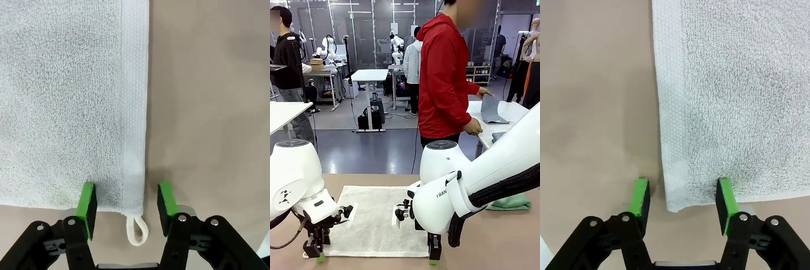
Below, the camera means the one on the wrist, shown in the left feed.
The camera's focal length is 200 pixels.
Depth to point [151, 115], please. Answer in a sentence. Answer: The z-distance from the camera to point [151, 115] is 5.5 inches.
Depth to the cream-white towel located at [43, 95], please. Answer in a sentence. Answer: The z-distance from the camera to the cream-white towel located at [43, 95] is 5.1 inches.
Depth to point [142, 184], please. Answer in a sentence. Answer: The z-distance from the camera to point [142, 184] is 6.2 inches.
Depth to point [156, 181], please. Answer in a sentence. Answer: The z-distance from the camera to point [156, 181] is 6.1 inches.
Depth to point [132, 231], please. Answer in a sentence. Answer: The z-distance from the camera to point [132, 231] is 6.7 inches.
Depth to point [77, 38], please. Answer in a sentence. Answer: The z-distance from the camera to point [77, 38] is 4.7 inches.
